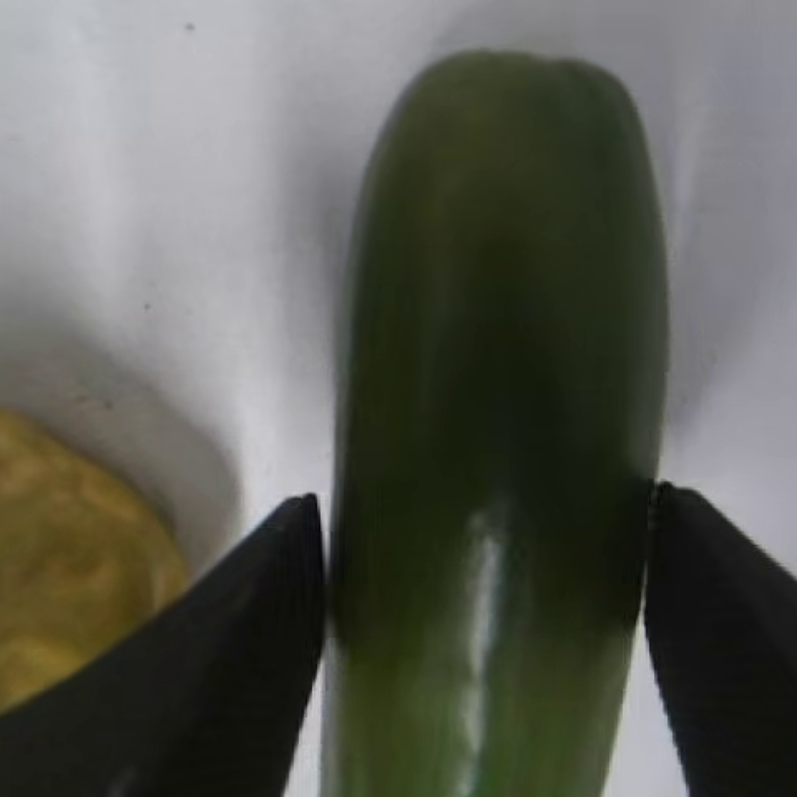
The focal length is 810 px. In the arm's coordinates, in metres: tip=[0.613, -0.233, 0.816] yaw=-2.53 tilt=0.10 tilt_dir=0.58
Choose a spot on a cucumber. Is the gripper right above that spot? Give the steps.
Cucumber: at (497, 415)
Where the gripper would land: (484, 539)
Offset right in the picture ≈ 0.003 m
Offset up in the picture ≈ 0.027 m
Picture right, in the arm's axes = (cos(yaw), sin(yaw)) = (cos(-2.53), sin(-2.53)) = (-0.819, -0.574)
Picture up, in the arm's axes = (-sin(yaw), cos(yaw)) = (0.574, -0.819)
Move = offset right * picture right + offset up * picture up = 0.003 * (-0.819, -0.574) + 0.027 * (0.574, -0.819) = (0.013, -0.024) m
Target = tip + move = (0.613, -0.233) + (0.013, -0.024) = (0.626, -0.257) m
Distance to move = sqrt(0.013^2 + (-0.024)^2) = 0.027 m
Lined up (within 0.02 m)? 0.027 >= 0.02, so no
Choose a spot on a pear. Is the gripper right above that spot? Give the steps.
Pear: at (40, 567)
Where the gripper would land: (484, 539)
Offset right in the picture ≈ -0.057 m
Offset up in the picture ≈ 0.004 m
Picture right, in the arm's axes = (cos(yaw), sin(yaw)) = (cos(-2.53), sin(-2.53)) = (-0.819, -0.574)
Picture up, in the arm's axes = (-sin(yaw), cos(yaw)) = (0.574, -0.819)
Move = offset right * picture right + offset up * picture up = -0.057 * (-0.819, -0.574) + 0.004 * (0.574, -0.819) = (0.049, 0.029) m
Target = tip + move = (0.613, -0.233) + (0.049, 0.029) = (0.662, -0.204) m
Distance to move = sqrt(0.049^2 + 0.029^2) = 0.057 m
Lined up (within 0.02 m)? 0.057 >= 0.02, so no
